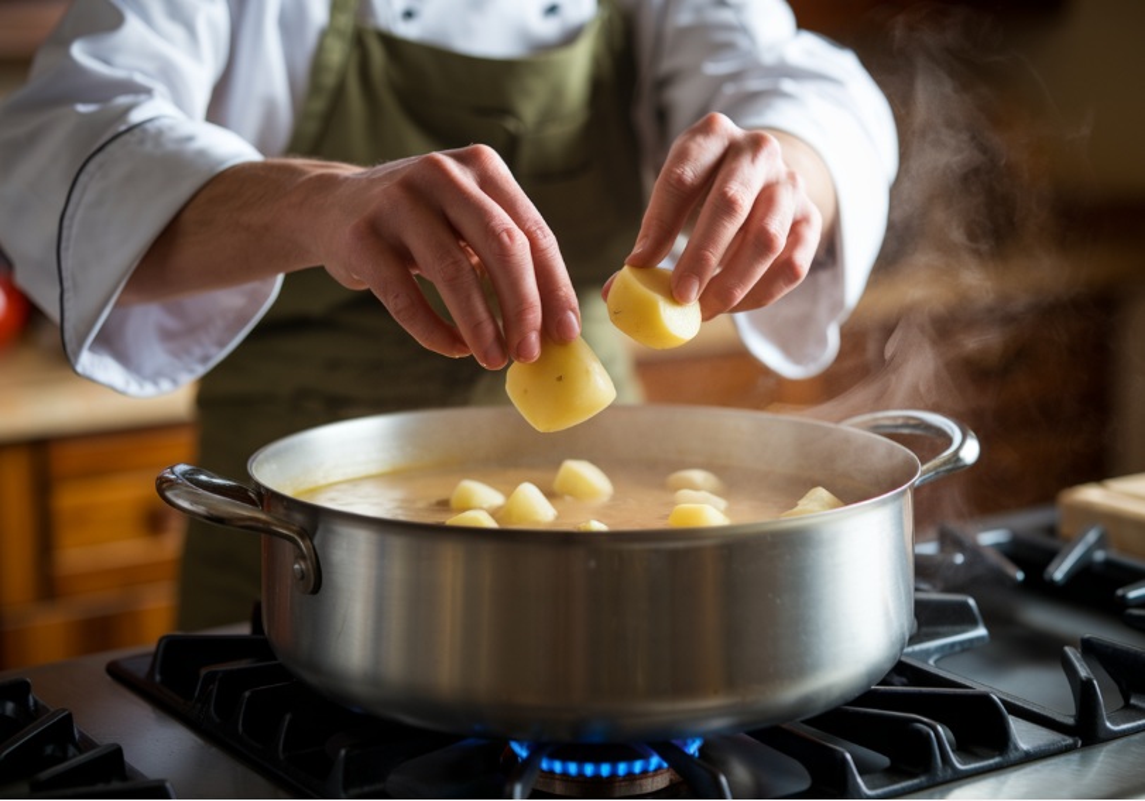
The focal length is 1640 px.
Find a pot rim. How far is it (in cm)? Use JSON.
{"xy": [609, 534], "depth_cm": 72.8}
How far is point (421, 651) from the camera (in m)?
0.756
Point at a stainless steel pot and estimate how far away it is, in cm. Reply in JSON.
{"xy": [586, 586], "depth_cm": 73.5}
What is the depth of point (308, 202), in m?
0.905
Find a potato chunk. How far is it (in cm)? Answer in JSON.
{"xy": [559, 386], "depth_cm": 88.1}
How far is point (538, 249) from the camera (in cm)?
83.0
